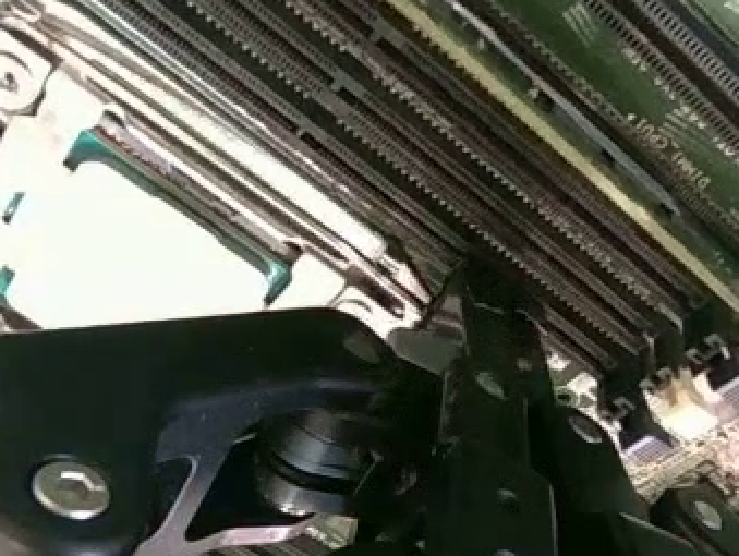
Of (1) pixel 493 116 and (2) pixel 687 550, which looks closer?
(2) pixel 687 550

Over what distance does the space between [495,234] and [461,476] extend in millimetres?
69

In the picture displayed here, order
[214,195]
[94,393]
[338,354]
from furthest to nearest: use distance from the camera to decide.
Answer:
[214,195] > [338,354] > [94,393]

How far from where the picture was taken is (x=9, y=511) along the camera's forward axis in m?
0.066

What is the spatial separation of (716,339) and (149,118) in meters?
0.100

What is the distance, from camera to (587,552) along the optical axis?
0.313 feet

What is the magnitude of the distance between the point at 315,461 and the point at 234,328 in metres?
0.020

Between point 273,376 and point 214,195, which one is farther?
point 214,195

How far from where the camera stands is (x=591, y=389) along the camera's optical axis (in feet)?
0.545

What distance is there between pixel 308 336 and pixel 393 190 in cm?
4.7

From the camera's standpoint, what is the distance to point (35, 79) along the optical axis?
0.145 metres

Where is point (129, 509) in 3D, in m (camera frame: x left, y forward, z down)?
(0.020, 0.072, 0.019)

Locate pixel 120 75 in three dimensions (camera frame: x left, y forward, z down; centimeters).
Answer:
(3.9, 14.5, -3.2)

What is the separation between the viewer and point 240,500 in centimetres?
10.5

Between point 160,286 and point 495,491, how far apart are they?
0.092 m

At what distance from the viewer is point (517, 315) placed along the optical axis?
14.6 centimetres

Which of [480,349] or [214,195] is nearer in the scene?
[480,349]

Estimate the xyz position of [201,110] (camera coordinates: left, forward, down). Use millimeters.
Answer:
(27, 147, -27)

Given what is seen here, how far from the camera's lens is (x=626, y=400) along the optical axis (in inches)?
5.96

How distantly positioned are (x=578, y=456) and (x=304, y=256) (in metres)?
0.066

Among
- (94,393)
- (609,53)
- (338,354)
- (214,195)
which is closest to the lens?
(94,393)

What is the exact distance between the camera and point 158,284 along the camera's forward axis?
0.162 m

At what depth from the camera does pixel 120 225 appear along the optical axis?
0.156 m
